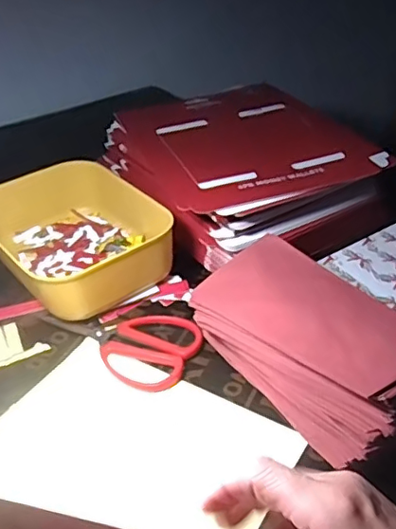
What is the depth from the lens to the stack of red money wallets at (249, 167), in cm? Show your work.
Edges: (140, 190), (387, 151)
Physical size parallel to the image plane ≈ 27.8 cm
Size in the image = √((387 - 140)² + (190 - 151)²) = 250 px
Focal length ≈ 560 px
Distance from the camera = focal length × physical size / size in the image = 560 × 27.8 / 250 = 62.3 cm
